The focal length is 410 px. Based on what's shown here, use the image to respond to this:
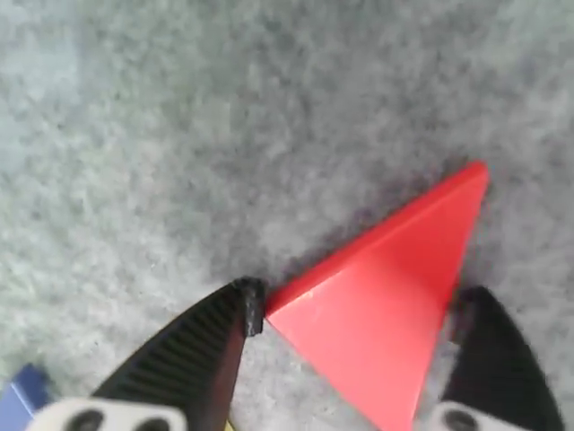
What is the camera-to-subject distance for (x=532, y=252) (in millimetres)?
109

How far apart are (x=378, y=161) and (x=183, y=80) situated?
0.171 ft

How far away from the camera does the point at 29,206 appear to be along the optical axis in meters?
0.117

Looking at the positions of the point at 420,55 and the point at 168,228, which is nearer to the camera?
the point at 420,55

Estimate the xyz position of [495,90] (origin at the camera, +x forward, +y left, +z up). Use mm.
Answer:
(93, -49, 28)

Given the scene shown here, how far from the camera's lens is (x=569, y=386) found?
5.05 inches

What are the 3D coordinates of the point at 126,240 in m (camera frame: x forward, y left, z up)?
(0.118, 0.045, -0.008)

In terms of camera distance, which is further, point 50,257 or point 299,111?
point 50,257

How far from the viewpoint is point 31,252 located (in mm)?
123

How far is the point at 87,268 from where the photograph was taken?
124 millimetres

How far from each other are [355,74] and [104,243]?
3.31 inches

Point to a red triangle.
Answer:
(380,278)

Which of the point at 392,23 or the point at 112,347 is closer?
the point at 392,23

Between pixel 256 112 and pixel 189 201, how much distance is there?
3.1 centimetres

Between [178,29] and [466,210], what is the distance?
83mm

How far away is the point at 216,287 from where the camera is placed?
0.404ft

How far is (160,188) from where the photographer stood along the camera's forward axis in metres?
0.111

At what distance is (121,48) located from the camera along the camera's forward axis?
97 mm
